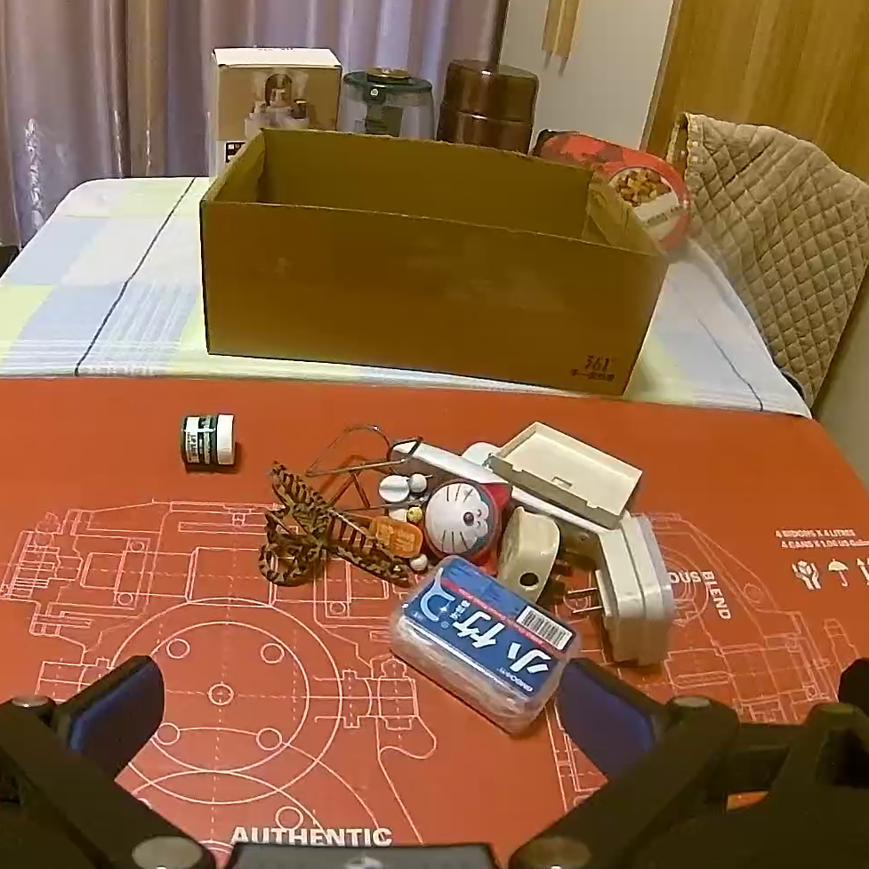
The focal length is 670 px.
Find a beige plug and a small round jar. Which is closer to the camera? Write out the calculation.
Beige plug: at (527, 552), depth ≈ 32.9 cm
Small round jar: at (207, 441), depth ≈ 39.8 cm
Comparison: 32.9 < 39.8
Answer: beige plug
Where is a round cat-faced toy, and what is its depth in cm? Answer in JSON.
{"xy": [461, 517], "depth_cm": 34.6}
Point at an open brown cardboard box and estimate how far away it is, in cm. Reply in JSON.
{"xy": [425, 294], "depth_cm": 45.4}
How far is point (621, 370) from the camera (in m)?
0.491
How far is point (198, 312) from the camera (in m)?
0.543
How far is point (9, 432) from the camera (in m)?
0.422
